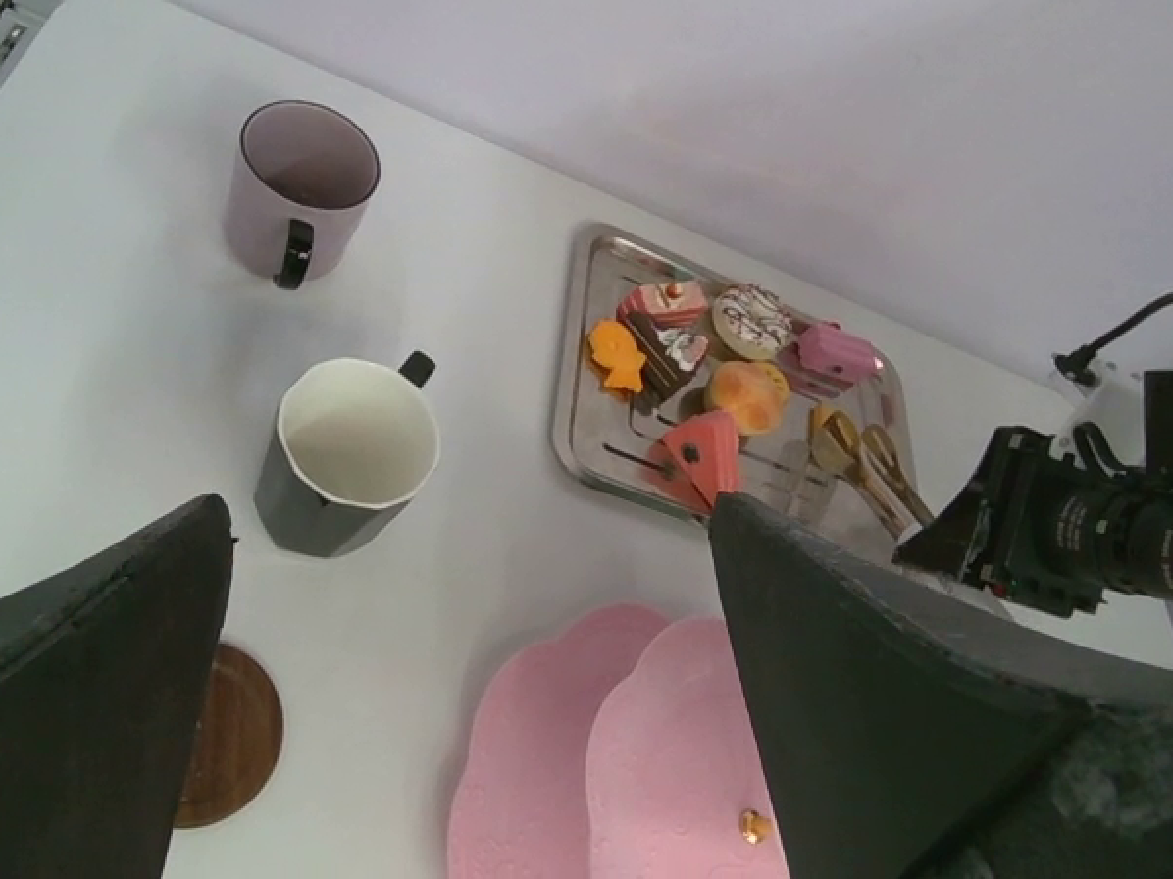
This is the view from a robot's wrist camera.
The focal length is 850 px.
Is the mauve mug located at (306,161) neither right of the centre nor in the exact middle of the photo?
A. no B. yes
B
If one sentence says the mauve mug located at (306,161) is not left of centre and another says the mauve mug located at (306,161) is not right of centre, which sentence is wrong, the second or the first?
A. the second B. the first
B
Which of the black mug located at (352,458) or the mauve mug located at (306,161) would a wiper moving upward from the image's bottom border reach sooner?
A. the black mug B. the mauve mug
A
